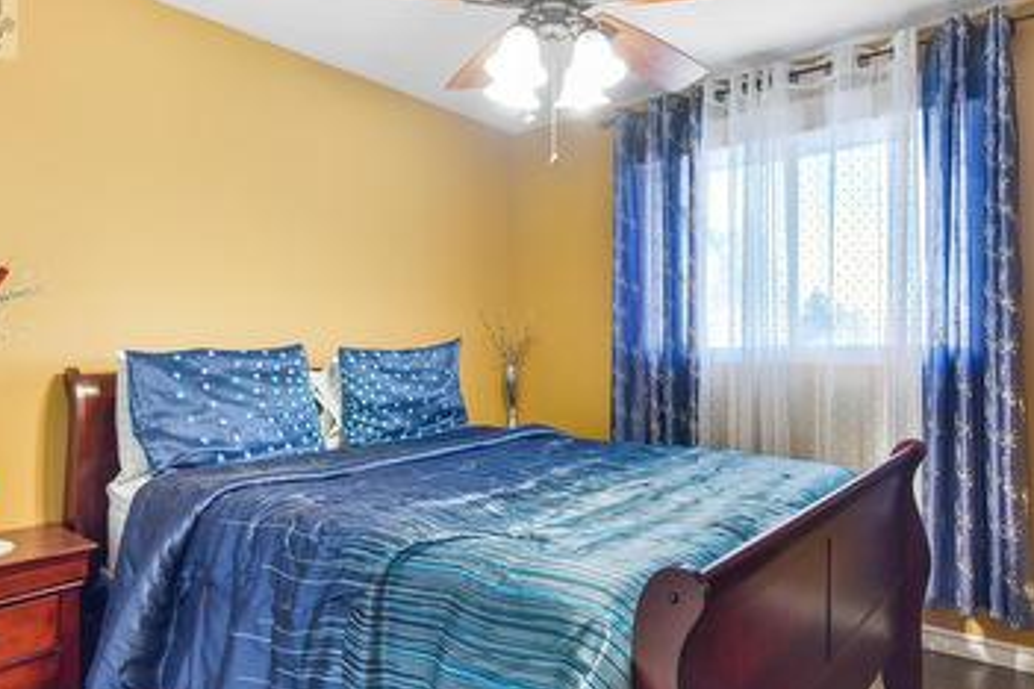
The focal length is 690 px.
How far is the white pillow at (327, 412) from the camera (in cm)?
299.4
